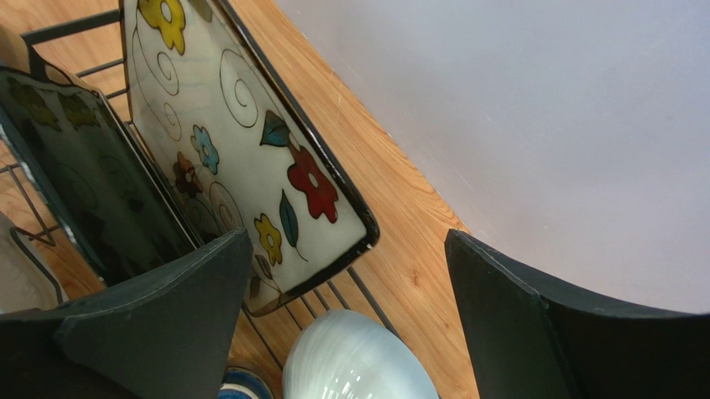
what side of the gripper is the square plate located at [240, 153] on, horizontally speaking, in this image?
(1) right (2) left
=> (2)
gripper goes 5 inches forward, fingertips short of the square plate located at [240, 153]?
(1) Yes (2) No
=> (2)
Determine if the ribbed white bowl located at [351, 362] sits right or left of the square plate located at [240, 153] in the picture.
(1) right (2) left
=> (1)
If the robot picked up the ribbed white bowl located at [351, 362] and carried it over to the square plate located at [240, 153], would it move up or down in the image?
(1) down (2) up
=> (2)
